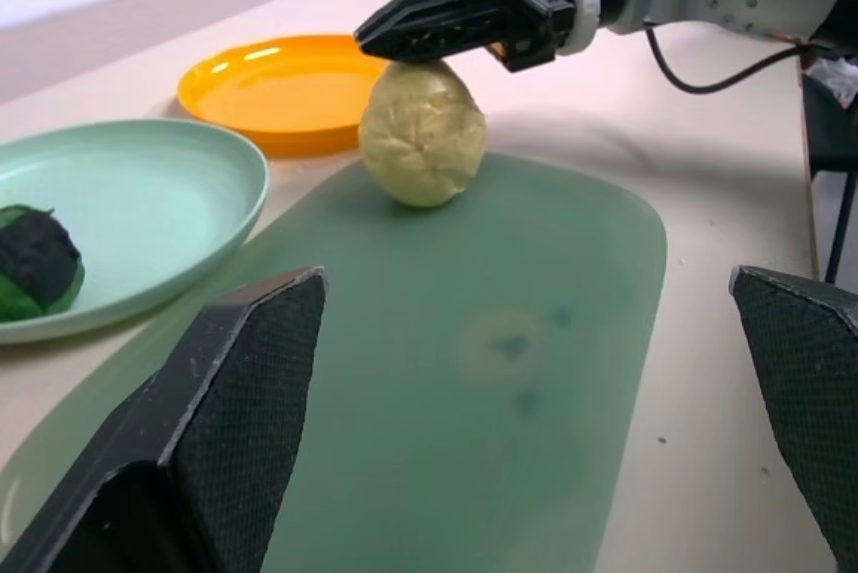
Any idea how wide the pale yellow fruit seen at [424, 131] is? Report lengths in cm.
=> 7.0 centimetres
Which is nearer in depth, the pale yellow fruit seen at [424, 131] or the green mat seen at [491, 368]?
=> The green mat
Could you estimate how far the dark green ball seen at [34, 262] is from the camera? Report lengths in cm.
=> 24.6 centimetres
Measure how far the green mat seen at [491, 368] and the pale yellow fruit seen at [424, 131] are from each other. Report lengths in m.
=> 0.132 metres
